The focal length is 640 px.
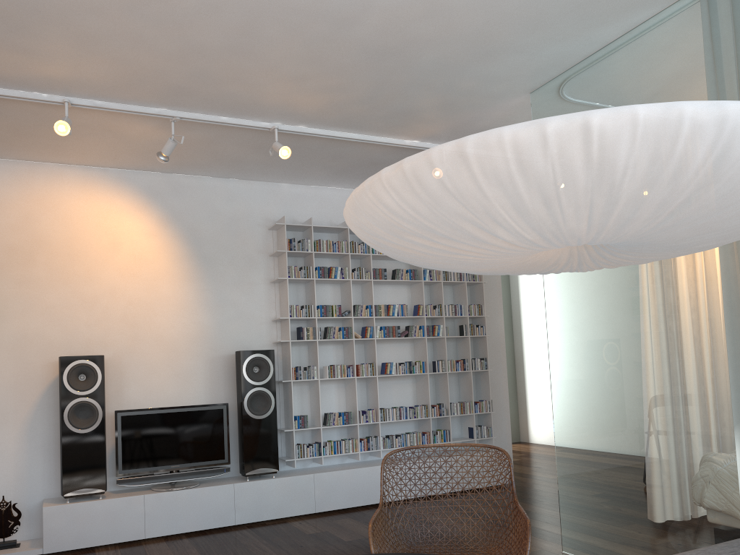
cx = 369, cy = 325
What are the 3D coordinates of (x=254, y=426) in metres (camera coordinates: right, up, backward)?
(-0.90, -0.78, -4.94)

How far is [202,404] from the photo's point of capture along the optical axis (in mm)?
5107

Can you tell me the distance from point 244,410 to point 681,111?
410cm

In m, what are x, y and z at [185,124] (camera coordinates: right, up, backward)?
(-1.21, 1.31, -4.18)

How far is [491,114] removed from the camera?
4.27m

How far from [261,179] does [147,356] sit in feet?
5.75

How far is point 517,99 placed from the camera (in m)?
4.05

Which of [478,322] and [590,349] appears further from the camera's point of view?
[478,322]

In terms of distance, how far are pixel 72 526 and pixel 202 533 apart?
2.87 feet

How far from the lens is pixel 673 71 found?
3.04 metres

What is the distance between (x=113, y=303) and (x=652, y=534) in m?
3.96

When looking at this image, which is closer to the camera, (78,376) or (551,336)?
(551,336)

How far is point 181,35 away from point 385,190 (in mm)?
2012

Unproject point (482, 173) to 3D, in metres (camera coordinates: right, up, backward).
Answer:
(0.26, 0.35, -1.47)

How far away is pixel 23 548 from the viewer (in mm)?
4275

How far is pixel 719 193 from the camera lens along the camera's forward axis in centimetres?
149

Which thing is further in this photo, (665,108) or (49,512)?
(49,512)

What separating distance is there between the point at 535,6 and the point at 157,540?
4.09 metres

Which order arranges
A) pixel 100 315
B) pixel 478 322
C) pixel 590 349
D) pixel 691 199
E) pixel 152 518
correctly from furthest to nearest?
pixel 478 322 > pixel 100 315 > pixel 152 518 > pixel 590 349 > pixel 691 199

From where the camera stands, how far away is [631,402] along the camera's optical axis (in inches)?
129

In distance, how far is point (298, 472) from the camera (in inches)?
204

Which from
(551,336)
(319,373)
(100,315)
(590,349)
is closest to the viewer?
(590,349)

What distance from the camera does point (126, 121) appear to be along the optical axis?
4.08m
